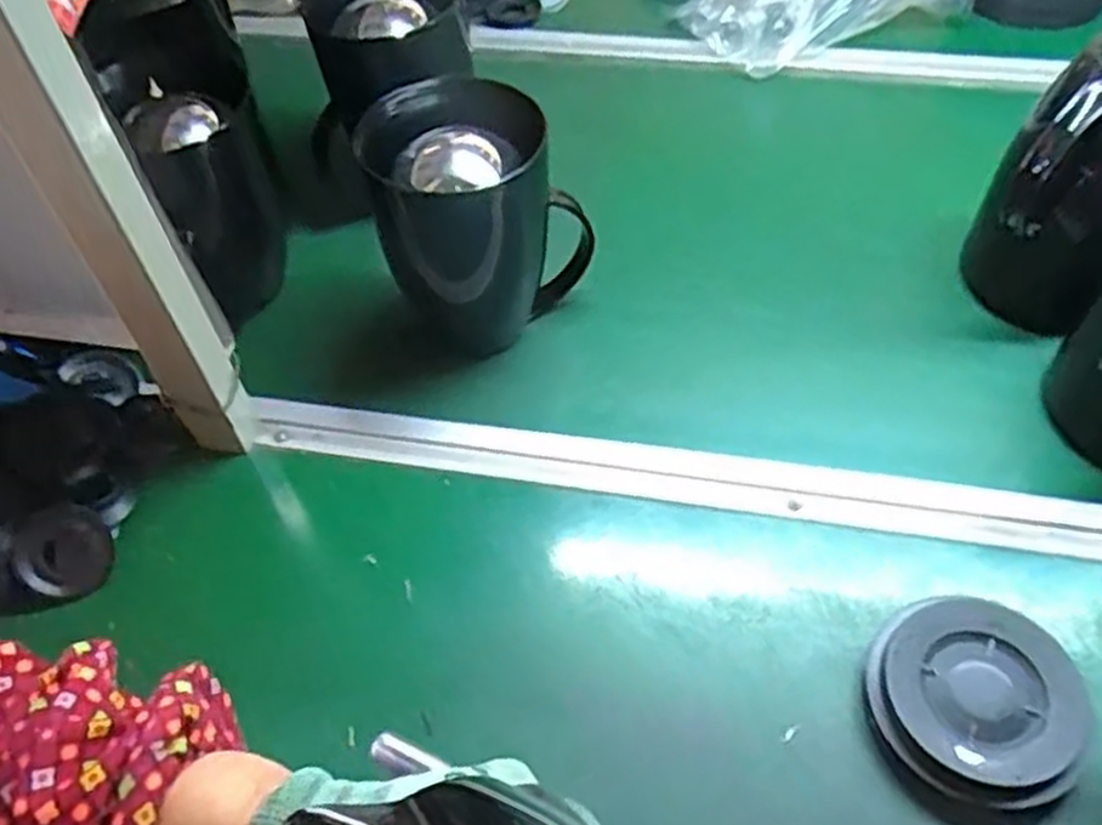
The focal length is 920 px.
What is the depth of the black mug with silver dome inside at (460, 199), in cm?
68.6
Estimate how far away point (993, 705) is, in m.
0.519
